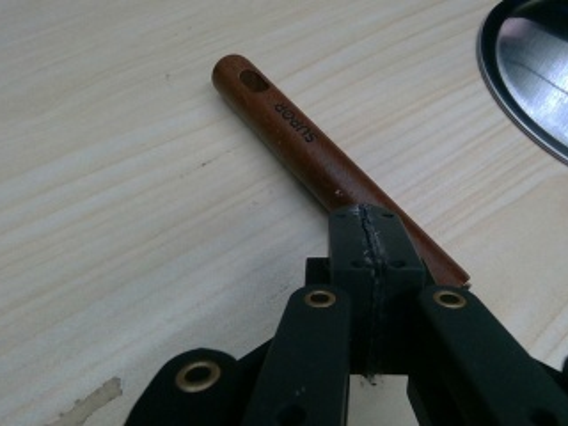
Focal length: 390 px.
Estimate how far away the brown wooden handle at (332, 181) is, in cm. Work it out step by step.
Actual span: about 1.8 cm
Endpoints: (316, 198), (353, 161)
Apparent span = sqrt((353 - 316)^2 + (198 - 161)^2) = 52 px
Depth = focal length * actual span / apparent span = 390 * 1.8 / 52 = 13.5 cm
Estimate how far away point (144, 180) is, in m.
0.143
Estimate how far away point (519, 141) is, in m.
0.162
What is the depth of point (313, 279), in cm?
8.6
